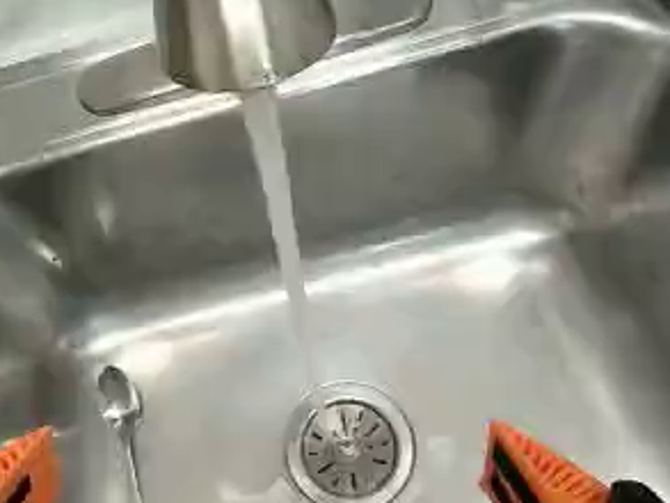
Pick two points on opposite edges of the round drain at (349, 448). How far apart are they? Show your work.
Real size ≈ 11.0 cm
Edges: (286, 448), (412, 448)
Size in the image = 412 - 286 = 126 px
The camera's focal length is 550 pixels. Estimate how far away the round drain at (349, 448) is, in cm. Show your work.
Distance from the camera = focal length · real size / size in the image = 550 · 11.0 / 126 = 48.0 cm
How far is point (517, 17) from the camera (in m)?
0.370
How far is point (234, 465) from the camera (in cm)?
48.8
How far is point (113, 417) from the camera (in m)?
0.501
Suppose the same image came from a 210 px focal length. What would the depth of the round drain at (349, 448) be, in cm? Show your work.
Distance from the camera = focal length · real size / size in the image = 210 · 11.0 / 126 = 18.3 cm
